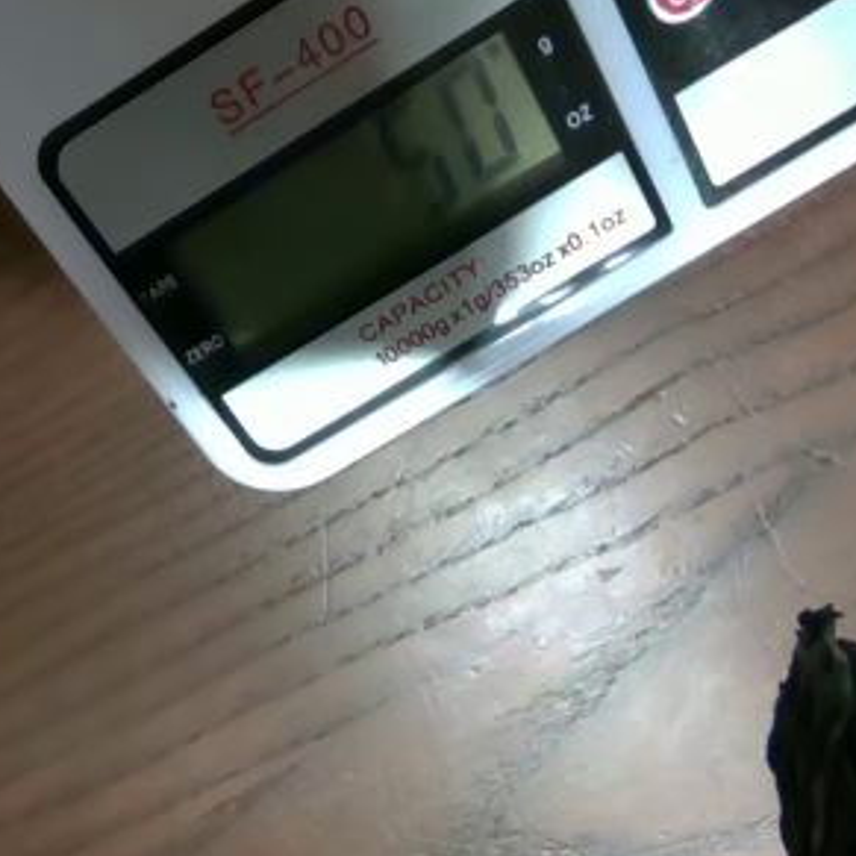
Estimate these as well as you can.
What would you say the width of the display seen at <366, 210> is? 0.02 m
Check the length of the display seen at <366, 210>. 0.05 m
